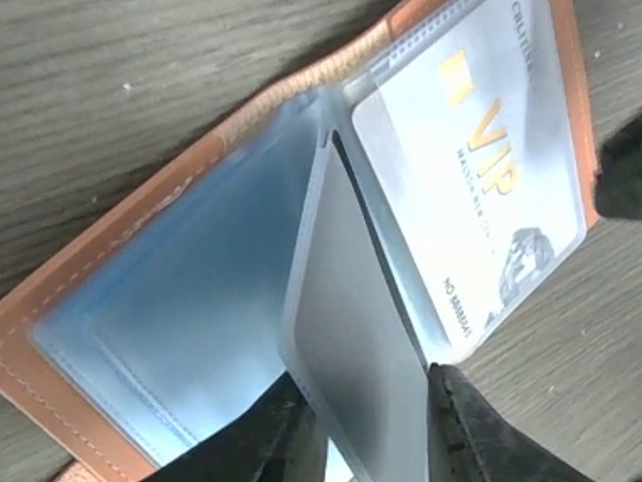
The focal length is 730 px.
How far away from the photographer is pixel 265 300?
0.160 metres

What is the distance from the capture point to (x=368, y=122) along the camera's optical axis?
0.151 meters

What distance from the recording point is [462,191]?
0.568 ft

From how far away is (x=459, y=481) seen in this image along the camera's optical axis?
0.082 m

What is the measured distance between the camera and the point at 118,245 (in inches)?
5.49

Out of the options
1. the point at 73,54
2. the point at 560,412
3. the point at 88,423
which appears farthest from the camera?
the point at 560,412

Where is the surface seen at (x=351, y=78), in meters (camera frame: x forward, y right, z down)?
(0.154, 0.007, -0.034)

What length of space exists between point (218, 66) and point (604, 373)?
209 mm

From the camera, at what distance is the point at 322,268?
0.415 feet

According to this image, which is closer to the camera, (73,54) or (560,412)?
(73,54)

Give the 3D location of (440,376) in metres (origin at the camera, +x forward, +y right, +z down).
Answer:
(0.125, 0.021, 0.024)

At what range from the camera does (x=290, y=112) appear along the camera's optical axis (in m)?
0.149

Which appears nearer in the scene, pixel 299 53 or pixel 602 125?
pixel 299 53

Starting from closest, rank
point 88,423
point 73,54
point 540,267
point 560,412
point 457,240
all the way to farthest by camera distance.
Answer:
point 73,54 < point 88,423 < point 457,240 < point 540,267 < point 560,412

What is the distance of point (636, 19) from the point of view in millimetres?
209

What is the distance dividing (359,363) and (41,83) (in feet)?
0.240

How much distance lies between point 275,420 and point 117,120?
6.2cm

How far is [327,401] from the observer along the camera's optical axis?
0.118 metres

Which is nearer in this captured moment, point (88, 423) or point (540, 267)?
point (88, 423)

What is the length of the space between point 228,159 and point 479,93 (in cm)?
5.9

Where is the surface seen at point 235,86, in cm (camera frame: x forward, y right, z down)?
(14.4, -1.6, -2.9)

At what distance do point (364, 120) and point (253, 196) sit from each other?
2.7 centimetres
